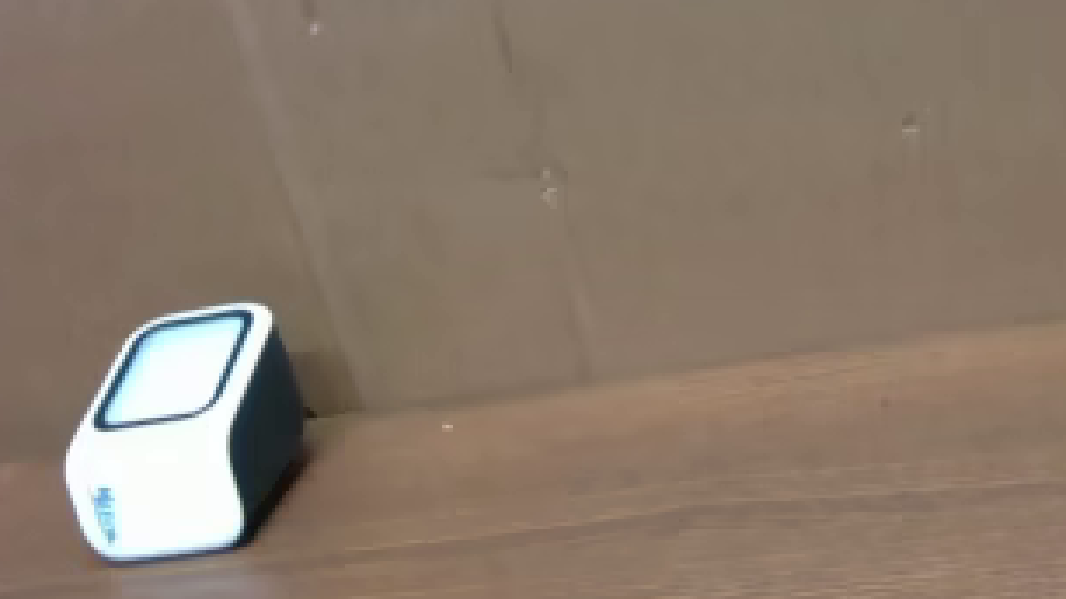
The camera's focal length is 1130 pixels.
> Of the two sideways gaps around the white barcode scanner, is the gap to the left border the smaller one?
Yes.
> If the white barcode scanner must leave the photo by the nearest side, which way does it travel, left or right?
Left.
